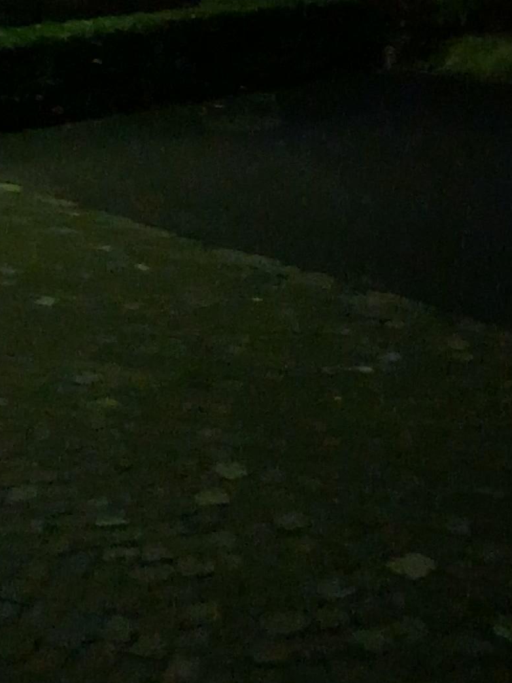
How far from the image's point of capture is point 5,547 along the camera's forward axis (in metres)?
2.56

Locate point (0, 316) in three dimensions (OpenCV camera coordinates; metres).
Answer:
(-1.01, -0.10, 4.19)

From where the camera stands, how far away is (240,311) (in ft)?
13.6

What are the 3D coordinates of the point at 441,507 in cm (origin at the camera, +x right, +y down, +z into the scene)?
(48, 43, 268)

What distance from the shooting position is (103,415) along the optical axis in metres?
3.27

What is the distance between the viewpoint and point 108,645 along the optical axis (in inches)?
86.3

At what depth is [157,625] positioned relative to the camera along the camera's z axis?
7.39ft

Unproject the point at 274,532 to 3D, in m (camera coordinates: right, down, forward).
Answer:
(0.05, 0.48, 2.59)

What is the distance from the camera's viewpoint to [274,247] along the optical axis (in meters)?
4.96

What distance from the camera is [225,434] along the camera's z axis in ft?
10.2

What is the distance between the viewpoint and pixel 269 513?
8.79 feet

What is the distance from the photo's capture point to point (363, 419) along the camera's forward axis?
126 inches
